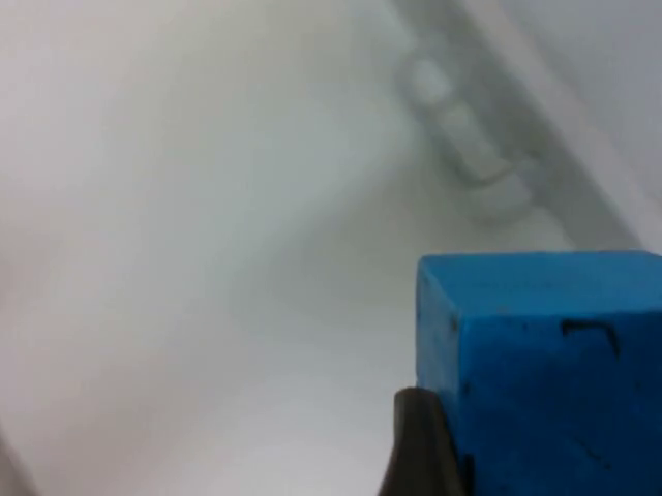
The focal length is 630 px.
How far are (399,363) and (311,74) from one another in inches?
5.45

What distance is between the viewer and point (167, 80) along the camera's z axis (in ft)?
0.946

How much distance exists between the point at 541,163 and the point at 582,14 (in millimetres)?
72

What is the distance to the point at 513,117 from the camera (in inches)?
11.33

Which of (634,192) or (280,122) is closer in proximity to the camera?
(634,192)

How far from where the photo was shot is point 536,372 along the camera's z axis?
9.0 centimetres

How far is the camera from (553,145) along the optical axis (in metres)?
0.280

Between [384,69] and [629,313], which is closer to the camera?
[629,313]

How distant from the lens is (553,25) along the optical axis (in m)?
0.293

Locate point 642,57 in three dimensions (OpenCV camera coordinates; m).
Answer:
(0.145, -0.097, 0.296)

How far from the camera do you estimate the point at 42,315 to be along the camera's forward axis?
28.3 centimetres

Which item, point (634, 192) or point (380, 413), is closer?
point (634, 192)

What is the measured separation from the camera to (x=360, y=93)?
29.1 centimetres

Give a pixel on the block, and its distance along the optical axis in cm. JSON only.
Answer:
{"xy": [547, 373], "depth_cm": 9.0}

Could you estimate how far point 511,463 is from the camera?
0.302ft

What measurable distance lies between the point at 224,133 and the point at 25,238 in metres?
0.100

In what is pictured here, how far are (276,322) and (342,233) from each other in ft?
0.168

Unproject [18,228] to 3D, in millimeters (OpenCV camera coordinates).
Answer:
(-139, -17, 283)
